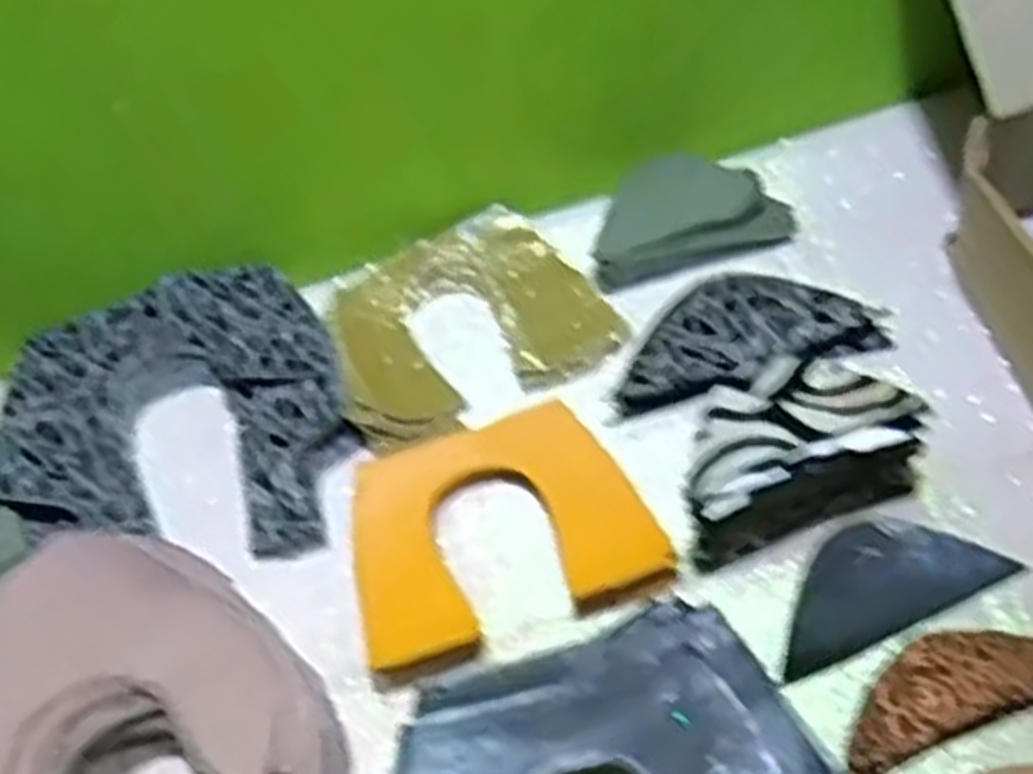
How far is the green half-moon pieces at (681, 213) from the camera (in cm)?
75.9
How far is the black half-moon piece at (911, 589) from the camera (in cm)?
62.7
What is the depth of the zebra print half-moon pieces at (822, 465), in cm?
61.7
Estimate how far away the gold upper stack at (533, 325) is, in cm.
73.0
